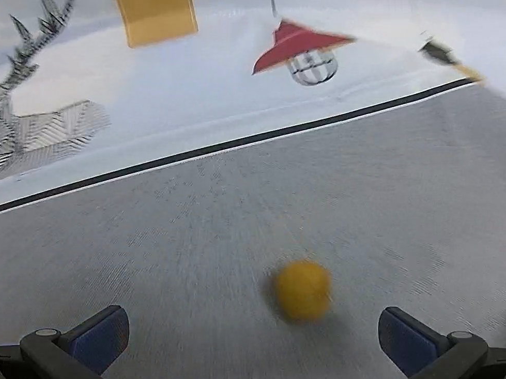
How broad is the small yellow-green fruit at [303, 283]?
2.5 cm
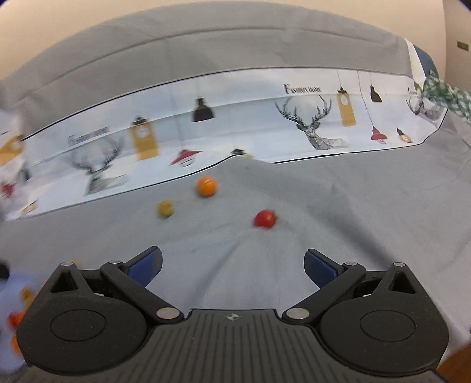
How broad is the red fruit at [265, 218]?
3.4 cm
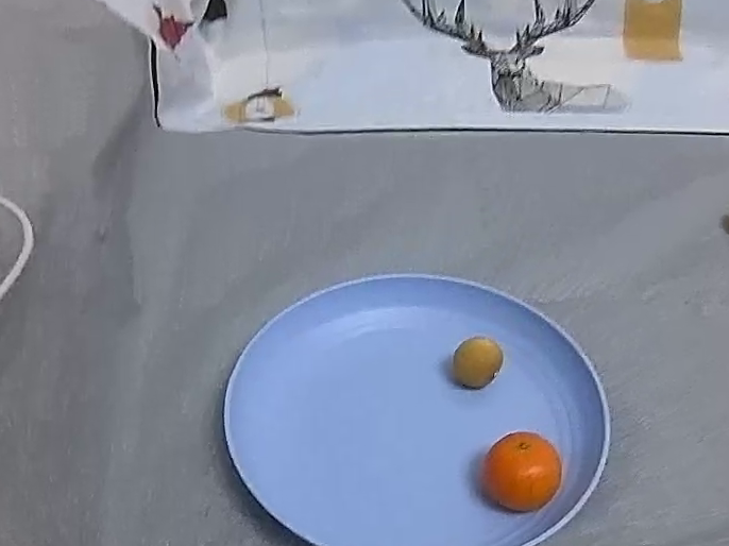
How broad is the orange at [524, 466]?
3.8 cm
